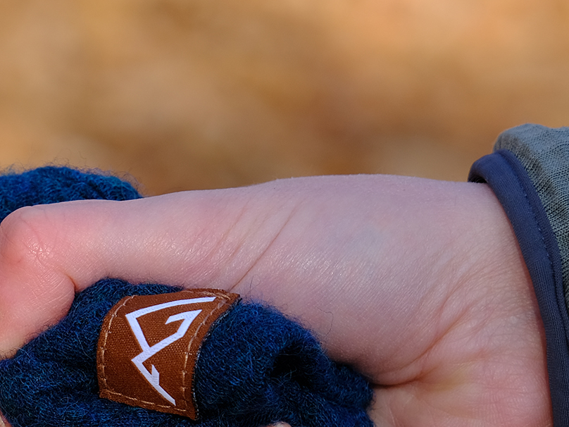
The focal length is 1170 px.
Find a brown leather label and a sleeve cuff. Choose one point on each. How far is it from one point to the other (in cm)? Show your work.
Brown leather label: at (156, 347), depth ≈ 24.7 cm
Sleeve cuff: at (555, 325), depth ≈ 26.9 cm
Offset in the image plane ≈ 9.2 cm
Depth offset = 26.9 - 24.7 = 2.2 cm
Straight-line distance = √(offset in the image plane² + depth offset²) = √(9.2² + 2.2²) = 9.5 cm
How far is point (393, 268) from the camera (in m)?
0.287
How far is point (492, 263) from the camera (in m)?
0.288
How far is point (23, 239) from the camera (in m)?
0.265
